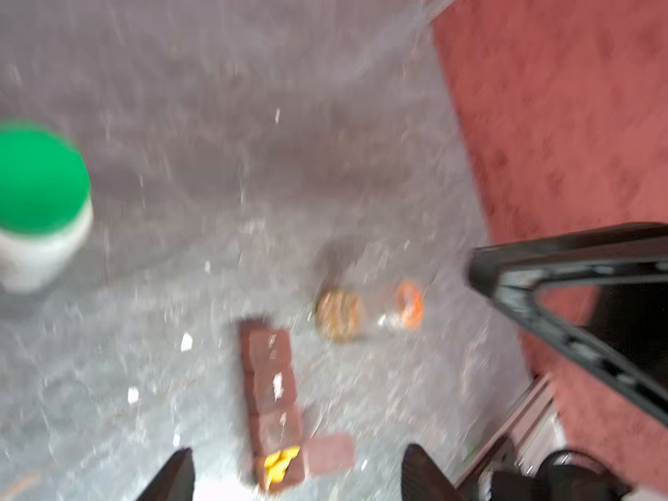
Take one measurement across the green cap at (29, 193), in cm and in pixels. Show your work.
Physical span: about 4.3 cm
Opposite edges: (19, 121), (36, 234)
Apparent span = sqrt((36 - 19)^2 + (234 - 121)^2) = 114 px
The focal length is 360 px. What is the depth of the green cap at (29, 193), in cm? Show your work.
Distance = focal length * physical span / apparent span = 360 * 4.3 / 114 = 13.6 cm
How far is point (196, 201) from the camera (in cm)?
30.6
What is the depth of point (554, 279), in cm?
12.7
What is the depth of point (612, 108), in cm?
56.9
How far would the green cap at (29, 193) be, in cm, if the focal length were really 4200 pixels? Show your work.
Distance = focal length * physical span / apparent span = 4200 * 4.3 / 114 = 158.4 cm
